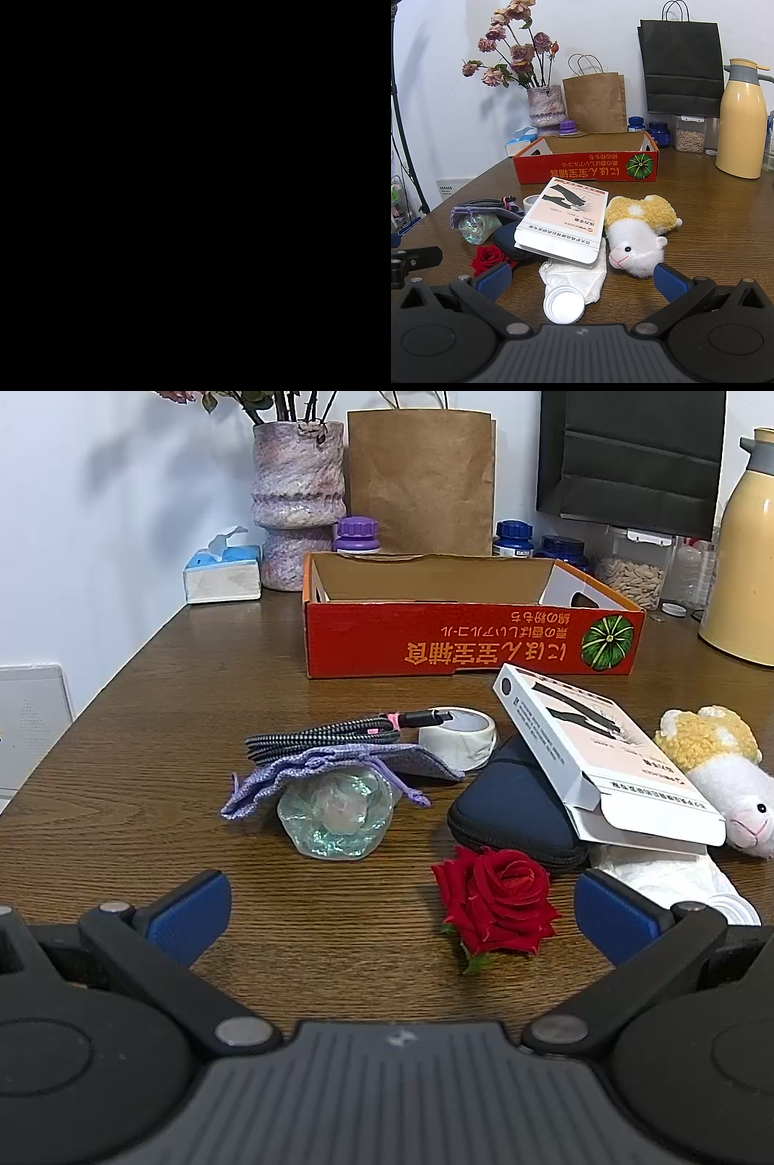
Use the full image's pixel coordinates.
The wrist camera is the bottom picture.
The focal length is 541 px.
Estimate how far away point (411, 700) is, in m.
0.443
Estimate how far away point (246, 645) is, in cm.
54.1
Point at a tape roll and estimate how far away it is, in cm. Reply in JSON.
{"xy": [456, 733], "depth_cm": 33.7}
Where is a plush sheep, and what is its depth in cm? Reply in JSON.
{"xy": [740, 791], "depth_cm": 27.2}
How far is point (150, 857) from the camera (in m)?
0.272
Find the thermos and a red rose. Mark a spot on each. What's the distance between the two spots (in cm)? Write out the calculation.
Thermos: at (765, 549), depth ≈ 52.8 cm
Red rose: at (496, 899), depth ≈ 21.9 cm
Offset in the image plane ≈ 50.9 cm
Depth offset = 52.8 − 21.9 = 30.9 cm
Total distance = √(offset in the image plane² + depth offset²) = √(50.9² + 30.9²) = 59.5 cm
